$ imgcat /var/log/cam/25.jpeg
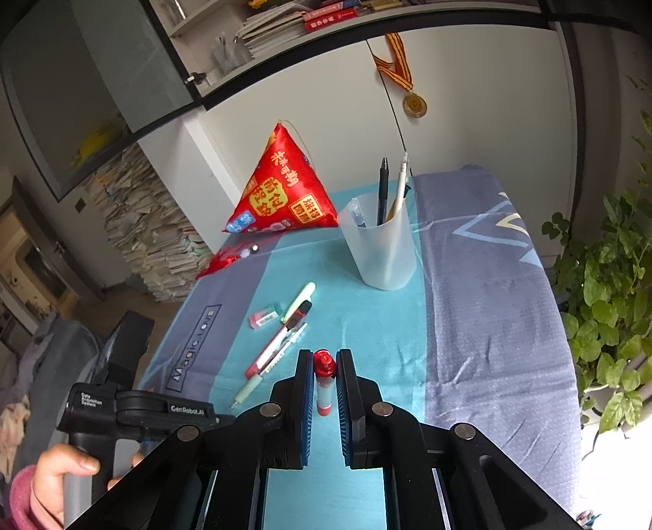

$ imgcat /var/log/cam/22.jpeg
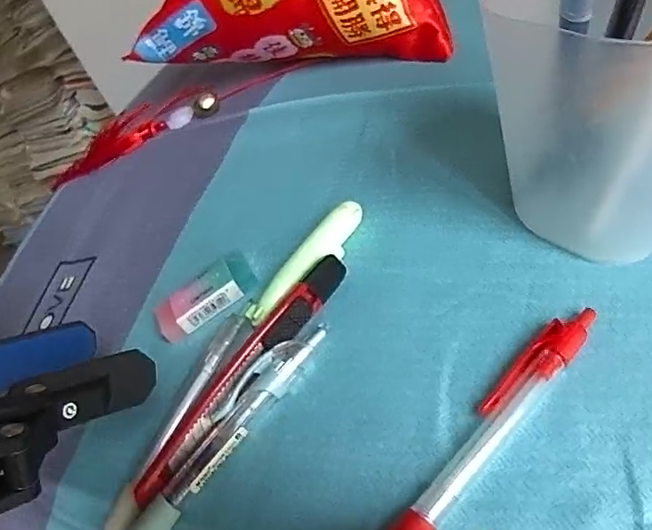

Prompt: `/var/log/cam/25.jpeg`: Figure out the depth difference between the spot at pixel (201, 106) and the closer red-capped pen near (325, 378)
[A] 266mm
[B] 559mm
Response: [B]

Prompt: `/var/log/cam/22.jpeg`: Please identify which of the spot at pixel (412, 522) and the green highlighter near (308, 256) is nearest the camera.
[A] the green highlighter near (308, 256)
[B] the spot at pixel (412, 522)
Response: [B]

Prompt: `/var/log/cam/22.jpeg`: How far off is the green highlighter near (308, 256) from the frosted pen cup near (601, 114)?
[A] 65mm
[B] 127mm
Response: [B]

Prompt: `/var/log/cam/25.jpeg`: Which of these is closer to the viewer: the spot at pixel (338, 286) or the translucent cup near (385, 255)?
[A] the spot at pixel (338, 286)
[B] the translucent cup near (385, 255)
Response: [B]

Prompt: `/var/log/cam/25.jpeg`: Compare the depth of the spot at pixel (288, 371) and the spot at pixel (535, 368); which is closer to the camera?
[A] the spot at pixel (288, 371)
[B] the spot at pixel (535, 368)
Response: [B]

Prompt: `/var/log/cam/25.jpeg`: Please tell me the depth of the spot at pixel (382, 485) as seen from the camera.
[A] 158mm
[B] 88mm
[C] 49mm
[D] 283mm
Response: [A]

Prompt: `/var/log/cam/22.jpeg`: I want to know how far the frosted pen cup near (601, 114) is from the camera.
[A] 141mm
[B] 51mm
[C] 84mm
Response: [A]

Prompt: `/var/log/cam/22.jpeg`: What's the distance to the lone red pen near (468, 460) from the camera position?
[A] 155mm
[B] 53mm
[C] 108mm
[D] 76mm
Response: [A]

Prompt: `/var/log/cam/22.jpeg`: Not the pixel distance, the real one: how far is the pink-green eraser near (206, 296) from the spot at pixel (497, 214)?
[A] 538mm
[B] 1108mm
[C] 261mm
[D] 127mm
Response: [D]

